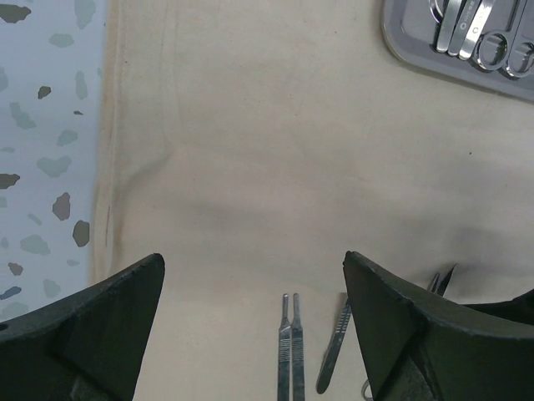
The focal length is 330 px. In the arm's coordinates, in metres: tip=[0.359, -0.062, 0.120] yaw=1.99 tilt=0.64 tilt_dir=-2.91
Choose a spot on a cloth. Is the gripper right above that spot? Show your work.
Cloth: at (271, 145)
Where the gripper would land: (241, 205)
Error right in the image ≈ 0.023 m
Error up in the image ≈ 0.045 m
Image right, in the arm's axes = (cos(yaw), sin(yaw)) = (cos(1.99), sin(1.99)) = (-0.407, 0.913)
Image up, in the arm's axes = (-sin(yaw), cos(yaw)) = (-0.913, -0.407)
Move = error right × image right + error up × image up = 0.023 × (-0.407, 0.913) + 0.045 × (-0.913, -0.407) = (-0.050, 0.003) m
Target = tip + move = (0.359, -0.062) + (-0.050, 0.003) = (0.309, -0.059) m
Distance to move = √((-0.050)² + 0.003²) = 0.050 m
Lined up (within 0.02 m)? 0.050 ≥ 0.02, so no
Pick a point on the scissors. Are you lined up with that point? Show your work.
Scissors: at (509, 41)
Where the gripper would land: (241, 205)
Error right in the image ≈ 0.210 m
Error up in the image ≈ 0.127 m
Image right, in the arm's axes = (cos(yaw), sin(yaw)) = (cos(1.99), sin(1.99)) = (-0.407, 0.913)
Image up, in the arm's axes = (-sin(yaw), cos(yaw)) = (-0.913, -0.407)
Move = error right × image right + error up × image up = 0.210 × (-0.407, 0.913) + 0.127 × (-0.913, -0.407) = (-0.201, 0.140) m
Target = tip + move = (0.359, -0.062) + (-0.201, 0.140) = (0.158, 0.078) m
Distance to move = √((-0.201)² + 0.140²) = 0.245 m
Lined up (within 0.02 m)? 0.245 ≥ 0.02, so no
